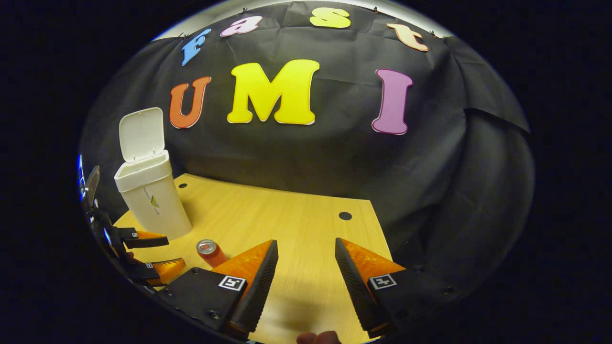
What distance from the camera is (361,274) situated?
7.9 cm

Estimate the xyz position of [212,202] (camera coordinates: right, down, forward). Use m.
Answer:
(-0.404, 0.123, 0.555)

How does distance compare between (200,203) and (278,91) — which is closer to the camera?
(278,91)

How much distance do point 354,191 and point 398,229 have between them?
42.2 cm

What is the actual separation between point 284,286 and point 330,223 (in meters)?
0.308

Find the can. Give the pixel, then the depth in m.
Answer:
(210,252), 0.247 m

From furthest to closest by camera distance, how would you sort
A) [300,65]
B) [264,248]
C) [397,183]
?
[397,183] → [300,65] → [264,248]

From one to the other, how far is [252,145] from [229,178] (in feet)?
0.842

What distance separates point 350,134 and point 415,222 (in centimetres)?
67.5

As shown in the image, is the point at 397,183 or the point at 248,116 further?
the point at 397,183

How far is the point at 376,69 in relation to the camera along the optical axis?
385 millimetres

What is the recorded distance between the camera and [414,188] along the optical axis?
0.588m

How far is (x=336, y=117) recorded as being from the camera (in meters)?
0.491

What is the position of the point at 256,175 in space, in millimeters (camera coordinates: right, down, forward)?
(-232, -10, 666)

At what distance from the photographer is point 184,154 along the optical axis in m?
0.615

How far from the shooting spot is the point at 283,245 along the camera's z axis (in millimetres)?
421

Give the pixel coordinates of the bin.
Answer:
(152, 200)

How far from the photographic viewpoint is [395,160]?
549 millimetres

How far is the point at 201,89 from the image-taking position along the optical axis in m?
0.455
